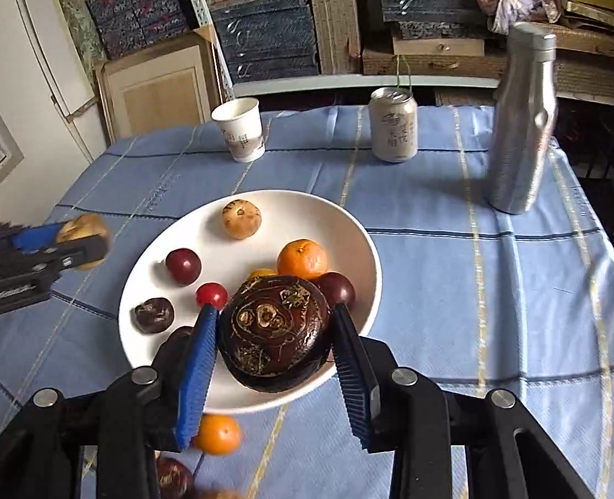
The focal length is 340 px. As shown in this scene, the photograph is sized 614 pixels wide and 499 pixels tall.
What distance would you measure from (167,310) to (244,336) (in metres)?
0.230

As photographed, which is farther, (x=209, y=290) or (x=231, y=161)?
(x=231, y=161)

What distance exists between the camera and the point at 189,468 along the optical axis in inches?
8.95

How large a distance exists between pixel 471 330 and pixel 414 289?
0.070 meters

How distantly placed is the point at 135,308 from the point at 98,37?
1.649 meters

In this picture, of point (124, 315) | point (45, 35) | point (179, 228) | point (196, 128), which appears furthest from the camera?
point (45, 35)

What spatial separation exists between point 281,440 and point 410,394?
0.688 feet

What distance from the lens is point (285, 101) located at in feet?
4.435

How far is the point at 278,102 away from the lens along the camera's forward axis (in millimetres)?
1363

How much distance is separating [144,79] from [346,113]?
1.125 meters

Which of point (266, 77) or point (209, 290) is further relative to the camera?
point (266, 77)

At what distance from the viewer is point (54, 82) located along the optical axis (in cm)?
105.9

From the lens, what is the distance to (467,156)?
1.421 feet

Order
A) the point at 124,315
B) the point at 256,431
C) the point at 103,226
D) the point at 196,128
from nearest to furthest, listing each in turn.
the point at 103,226
the point at 256,431
the point at 124,315
the point at 196,128

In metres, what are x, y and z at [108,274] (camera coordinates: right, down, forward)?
(-0.259, 0.036, 0.392)

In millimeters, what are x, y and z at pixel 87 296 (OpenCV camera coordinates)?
(-280, 65, 372)

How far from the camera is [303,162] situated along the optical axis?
48.3 cm

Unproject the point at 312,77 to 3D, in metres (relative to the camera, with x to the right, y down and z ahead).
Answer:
(0.031, -0.682, 1.235)

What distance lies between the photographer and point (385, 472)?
8.28 inches

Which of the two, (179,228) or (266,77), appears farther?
(266,77)

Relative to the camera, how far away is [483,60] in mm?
994

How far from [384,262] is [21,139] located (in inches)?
58.10

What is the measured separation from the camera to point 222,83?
47.44 inches
